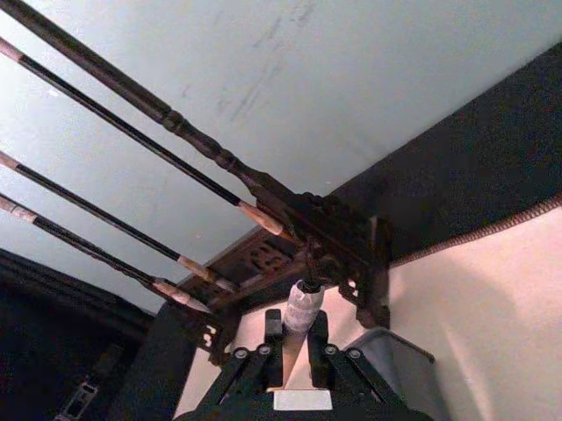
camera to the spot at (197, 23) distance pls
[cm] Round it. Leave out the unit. 33
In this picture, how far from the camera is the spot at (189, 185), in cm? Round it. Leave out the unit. 53
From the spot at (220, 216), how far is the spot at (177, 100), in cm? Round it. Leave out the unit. 22
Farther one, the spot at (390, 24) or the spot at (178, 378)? spot at (178, 378)
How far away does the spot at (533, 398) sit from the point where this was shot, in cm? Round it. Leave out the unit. 16
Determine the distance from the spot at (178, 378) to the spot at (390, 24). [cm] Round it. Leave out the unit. 55
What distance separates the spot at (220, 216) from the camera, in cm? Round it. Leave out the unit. 58
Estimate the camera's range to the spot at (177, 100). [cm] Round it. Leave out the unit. 41
